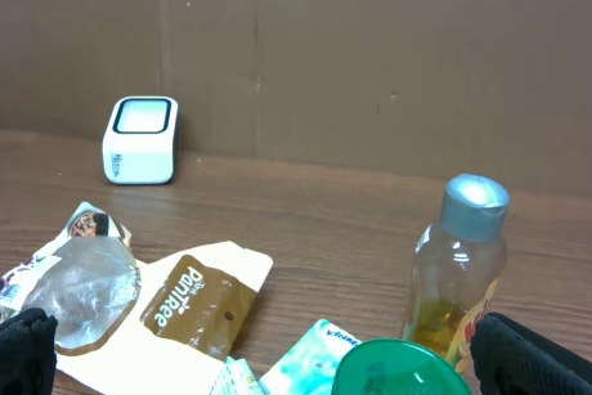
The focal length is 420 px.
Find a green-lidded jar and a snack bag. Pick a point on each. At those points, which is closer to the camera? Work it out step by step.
Green-lidded jar: at (397, 378), depth ≈ 20.2 cm
Snack bag: at (151, 317), depth ≈ 27.9 cm
Depths: 20.2 < 27.9
Closer to the camera: green-lidded jar
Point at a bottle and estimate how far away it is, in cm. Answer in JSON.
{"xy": [460, 263], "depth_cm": 22.1}
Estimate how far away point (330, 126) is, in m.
0.611
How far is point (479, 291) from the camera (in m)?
0.223
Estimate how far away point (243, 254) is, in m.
0.358
